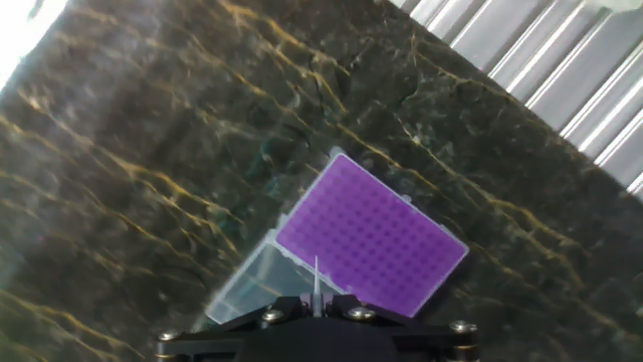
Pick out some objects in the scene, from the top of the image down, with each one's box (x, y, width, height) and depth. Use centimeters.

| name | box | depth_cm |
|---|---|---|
| ribbed metal drainboard | [391, 0, 252, 200] | 35.7 |
| purple tube rack | [276, 154, 192, 163] | 33.1 |

